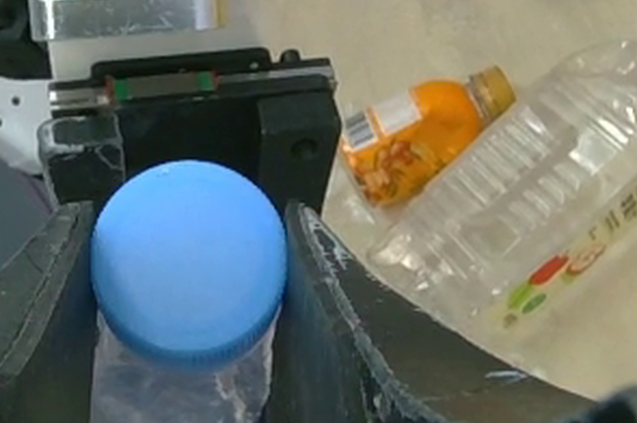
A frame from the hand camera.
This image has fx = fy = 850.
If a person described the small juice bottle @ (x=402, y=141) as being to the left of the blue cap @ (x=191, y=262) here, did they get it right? no
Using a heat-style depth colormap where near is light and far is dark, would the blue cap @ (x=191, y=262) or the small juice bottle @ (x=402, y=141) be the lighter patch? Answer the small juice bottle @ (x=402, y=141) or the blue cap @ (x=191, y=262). the blue cap
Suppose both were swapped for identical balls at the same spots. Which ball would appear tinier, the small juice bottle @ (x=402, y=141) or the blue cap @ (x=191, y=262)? the small juice bottle
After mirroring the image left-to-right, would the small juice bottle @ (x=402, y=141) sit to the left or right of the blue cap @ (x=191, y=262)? left
